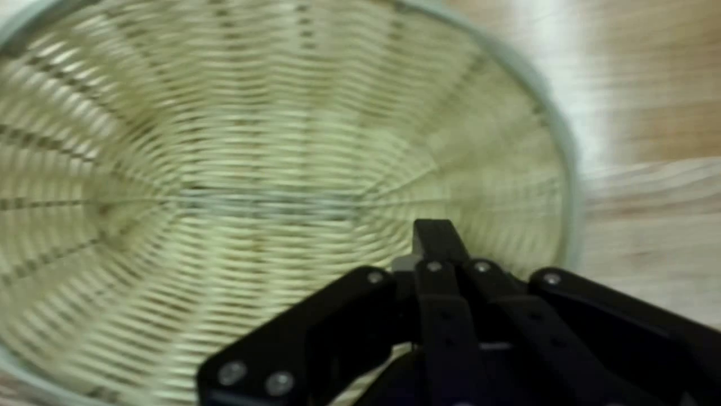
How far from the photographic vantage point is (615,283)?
204 mm

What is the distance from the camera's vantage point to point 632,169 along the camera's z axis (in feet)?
0.653

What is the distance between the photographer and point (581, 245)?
19.9 cm

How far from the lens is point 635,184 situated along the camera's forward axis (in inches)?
7.86

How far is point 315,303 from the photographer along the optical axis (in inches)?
4.19

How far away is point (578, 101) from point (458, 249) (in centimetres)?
11.0

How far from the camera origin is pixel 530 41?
0.637ft

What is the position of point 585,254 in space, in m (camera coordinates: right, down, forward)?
(0.110, 0.025, 0.203)

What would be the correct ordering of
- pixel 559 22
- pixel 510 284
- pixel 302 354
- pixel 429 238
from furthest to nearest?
1. pixel 559 22
2. pixel 429 238
3. pixel 510 284
4. pixel 302 354

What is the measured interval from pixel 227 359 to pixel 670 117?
0.219m

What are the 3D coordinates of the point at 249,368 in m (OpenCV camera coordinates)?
(-0.023, 0.034, 0.084)

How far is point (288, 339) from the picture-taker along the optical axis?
0.306 feet

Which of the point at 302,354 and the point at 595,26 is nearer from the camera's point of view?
the point at 302,354

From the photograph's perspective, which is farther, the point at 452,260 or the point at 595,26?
the point at 595,26

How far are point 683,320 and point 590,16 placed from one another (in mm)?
150

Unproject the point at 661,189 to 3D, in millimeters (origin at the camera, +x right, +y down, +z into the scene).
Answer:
(145, -7, 200)

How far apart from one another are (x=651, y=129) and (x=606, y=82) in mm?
32

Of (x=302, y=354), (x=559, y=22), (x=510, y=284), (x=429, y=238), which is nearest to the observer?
(x=302, y=354)

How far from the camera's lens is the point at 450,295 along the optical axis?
0.105 m

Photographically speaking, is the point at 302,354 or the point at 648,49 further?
the point at 648,49

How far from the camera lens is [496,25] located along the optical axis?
0.193 m

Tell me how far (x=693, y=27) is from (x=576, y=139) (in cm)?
7.3

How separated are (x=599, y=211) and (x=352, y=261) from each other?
0.123m
